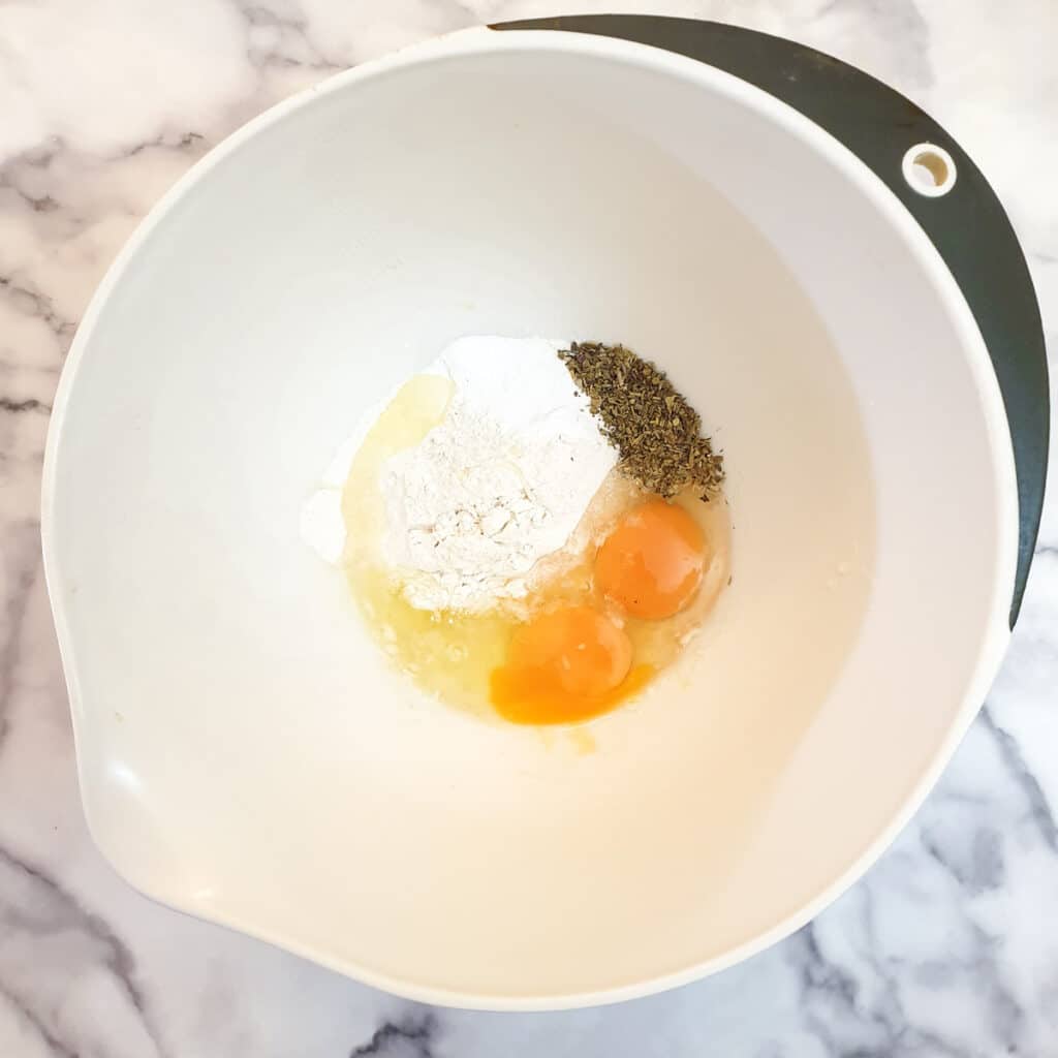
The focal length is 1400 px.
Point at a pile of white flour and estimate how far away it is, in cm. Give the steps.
Pixel: (493, 476)
Edges: (432, 610), (555, 343)
Size in the image = √((555 − 432)² + (610 − 343)²) = 294 px
Actual size ≈ 8.6 cm
Distance from the camera = focal length × actual size ÷ size in the image = 1400 × 8.6 ÷ 294 = 41.0 cm
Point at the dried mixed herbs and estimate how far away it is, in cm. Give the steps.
Pixel: (646, 421)
Edges: (578, 342), (711, 496)
Size in the image = √((711 − 578)² + (496 − 342)²) = 203 px
Actual size ≈ 6.0 cm
Distance from the camera = focal length × actual size ÷ size in the image = 1400 × 6.0 ÷ 203 = 41.4 cm
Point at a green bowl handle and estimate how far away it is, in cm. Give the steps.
Pixel: (939, 218)
Edges: (652, 14), (1050, 422)
Size in the image = √((1050 − 652)² + (422 − 14)²) = 570 px
Actual size ≈ 13.9 cm
Distance from the camera = focal length × actual size ÷ size in the image = 1400 × 13.9 ÷ 570 = 34.1 cm
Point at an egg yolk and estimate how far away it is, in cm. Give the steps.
Pixel: (565, 667)
Edges: (491, 695), (630, 645)
Size in the image = √((630 − 491)² + (695 − 645)²) = 148 px
Actual size ≈ 4.3 cm
Distance from the camera = focal length × actual size ÷ size in the image = 1400 × 4.3 ÷ 148 = 40.7 cm
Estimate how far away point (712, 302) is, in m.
0.396
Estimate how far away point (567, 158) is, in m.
0.379
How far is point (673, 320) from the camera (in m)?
0.408
